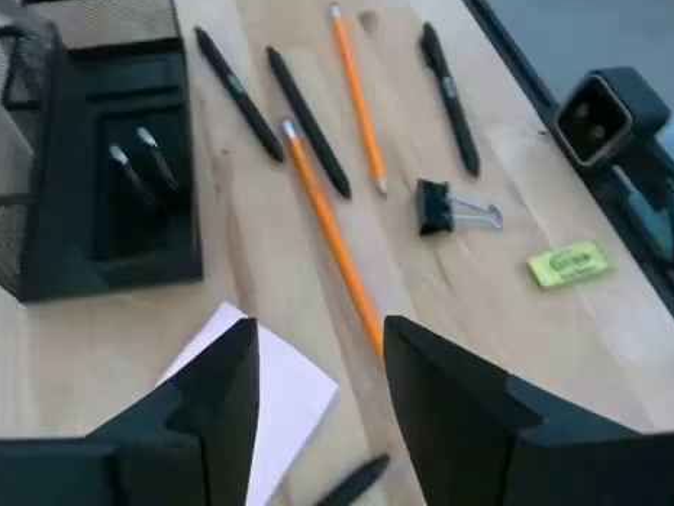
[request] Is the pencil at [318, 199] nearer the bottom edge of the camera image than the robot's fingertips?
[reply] No.
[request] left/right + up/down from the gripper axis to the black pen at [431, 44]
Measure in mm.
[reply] It's 105 millimeters right and 81 millimeters up in the gripper's frame.
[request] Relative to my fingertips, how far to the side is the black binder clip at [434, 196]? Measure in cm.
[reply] Close to 8.4 centimeters right.
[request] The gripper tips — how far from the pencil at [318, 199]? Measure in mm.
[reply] roughly 185 millimeters
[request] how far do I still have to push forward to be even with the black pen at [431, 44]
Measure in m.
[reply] Roughly 0.284 meters.
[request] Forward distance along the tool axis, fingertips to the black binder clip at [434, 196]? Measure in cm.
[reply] 17.7 centimeters ahead.
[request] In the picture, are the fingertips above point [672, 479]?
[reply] Yes.
